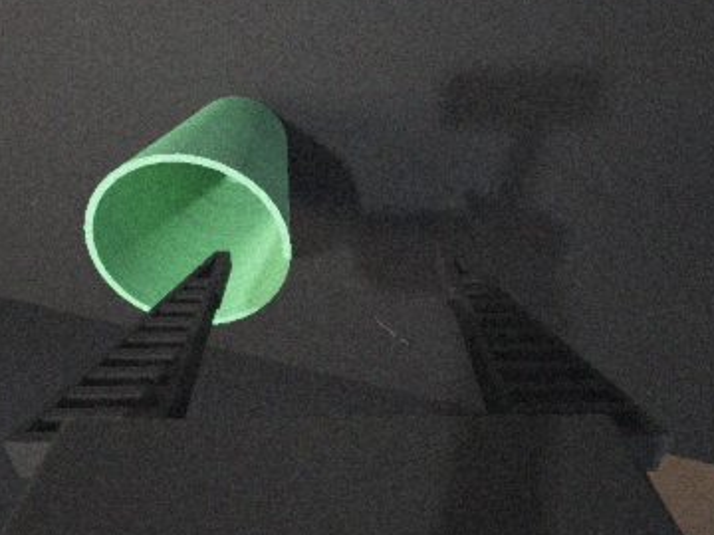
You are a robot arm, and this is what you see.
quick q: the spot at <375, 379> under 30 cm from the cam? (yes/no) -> no
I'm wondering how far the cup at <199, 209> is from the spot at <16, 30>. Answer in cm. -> around 14.2 cm
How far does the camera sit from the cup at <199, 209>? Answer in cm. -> around 26.6 cm
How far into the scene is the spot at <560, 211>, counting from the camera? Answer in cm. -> around 32.3 cm
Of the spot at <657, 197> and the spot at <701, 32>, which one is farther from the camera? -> the spot at <657, 197>
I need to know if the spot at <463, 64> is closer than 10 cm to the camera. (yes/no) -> no
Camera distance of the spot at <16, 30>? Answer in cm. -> around 23.8 cm
